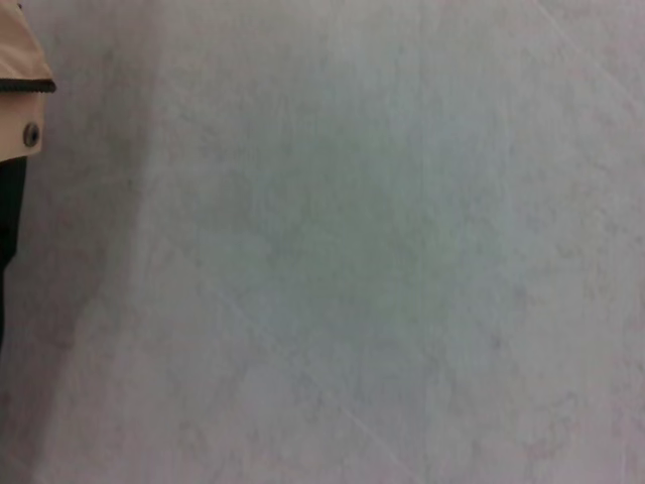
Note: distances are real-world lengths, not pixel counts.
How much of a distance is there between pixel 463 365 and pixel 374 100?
0.23 meters

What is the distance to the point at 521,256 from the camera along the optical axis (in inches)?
20.25

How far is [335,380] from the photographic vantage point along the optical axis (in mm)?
496

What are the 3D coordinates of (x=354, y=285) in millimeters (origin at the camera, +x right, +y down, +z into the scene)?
(32, 34, 505)

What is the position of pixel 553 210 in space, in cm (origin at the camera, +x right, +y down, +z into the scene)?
(20.0, -2.9, 52.0)

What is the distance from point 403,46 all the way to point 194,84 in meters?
0.18

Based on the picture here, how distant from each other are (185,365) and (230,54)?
0.26m

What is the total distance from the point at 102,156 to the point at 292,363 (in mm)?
230

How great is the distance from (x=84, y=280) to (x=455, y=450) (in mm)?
326

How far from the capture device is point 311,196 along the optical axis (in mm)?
510

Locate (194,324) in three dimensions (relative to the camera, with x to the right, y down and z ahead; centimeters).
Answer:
(-9.8, 6.4, 49.5)

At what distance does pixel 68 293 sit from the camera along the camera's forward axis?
493 millimetres

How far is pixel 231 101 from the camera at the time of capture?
51.6cm

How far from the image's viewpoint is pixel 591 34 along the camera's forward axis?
21.30 inches

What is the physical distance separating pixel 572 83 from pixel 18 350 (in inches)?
20.01

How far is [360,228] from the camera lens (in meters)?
0.51

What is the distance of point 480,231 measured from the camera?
0.52 meters

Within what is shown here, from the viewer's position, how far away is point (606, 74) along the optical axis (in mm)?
537
